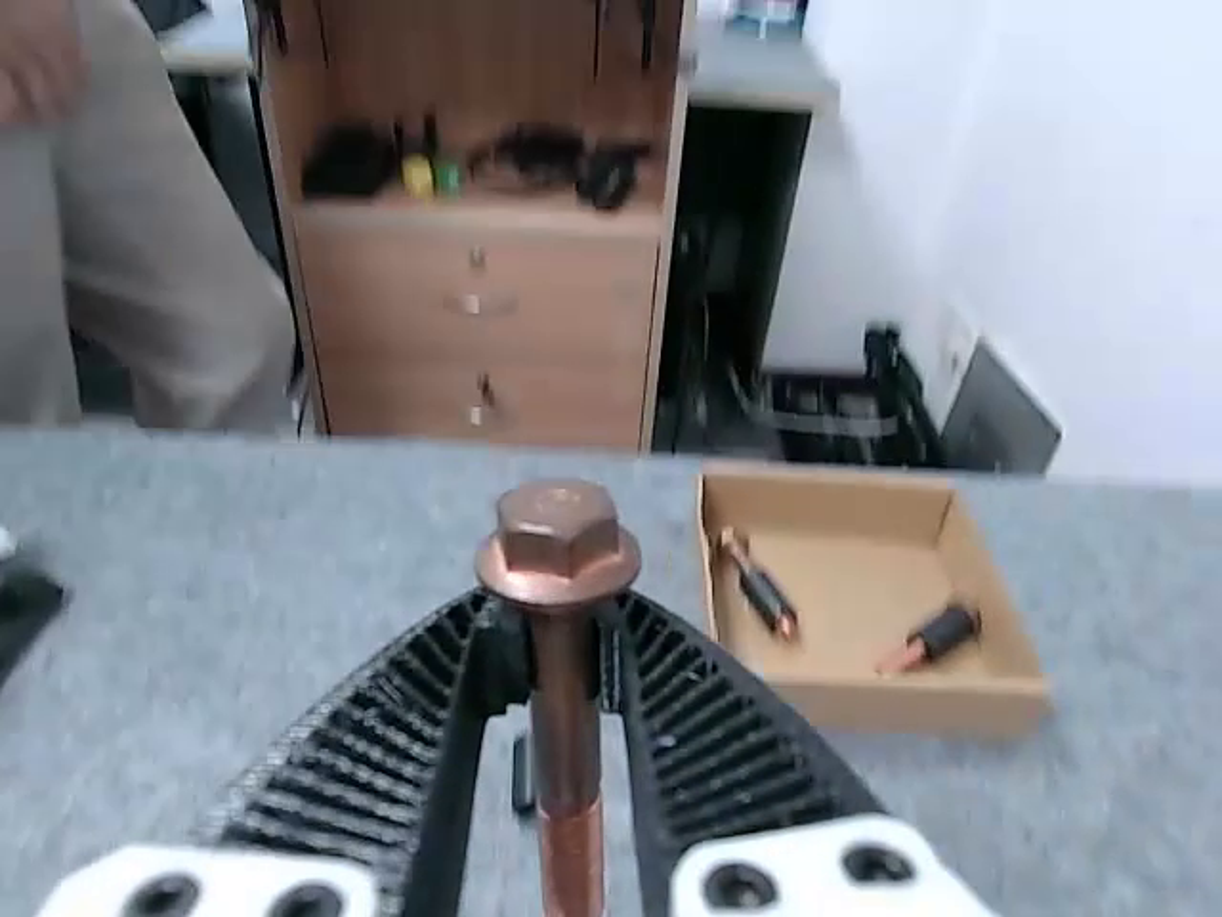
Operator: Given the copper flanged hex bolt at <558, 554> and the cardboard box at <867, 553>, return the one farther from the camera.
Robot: cardboard box
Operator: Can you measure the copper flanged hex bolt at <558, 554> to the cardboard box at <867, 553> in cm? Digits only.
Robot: 43
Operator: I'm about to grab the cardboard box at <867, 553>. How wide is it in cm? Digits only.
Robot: 16
